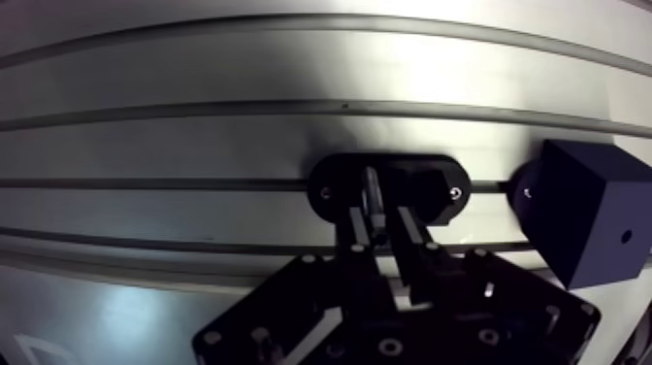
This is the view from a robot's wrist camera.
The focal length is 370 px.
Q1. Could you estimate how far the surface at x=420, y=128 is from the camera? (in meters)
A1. The surface at x=420, y=128 sits about 0.217 meters away.

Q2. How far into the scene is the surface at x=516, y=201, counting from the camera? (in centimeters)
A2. 22.5 centimeters, roughly.

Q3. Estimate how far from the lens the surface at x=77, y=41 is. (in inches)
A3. Roughly 7.8 inches.

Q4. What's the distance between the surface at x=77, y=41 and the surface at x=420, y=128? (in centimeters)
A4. Roughly 23.2 centimeters in a straight line.

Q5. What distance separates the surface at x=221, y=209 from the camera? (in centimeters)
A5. I'd say 24.3 centimeters.

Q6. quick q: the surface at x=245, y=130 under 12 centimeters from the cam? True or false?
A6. false

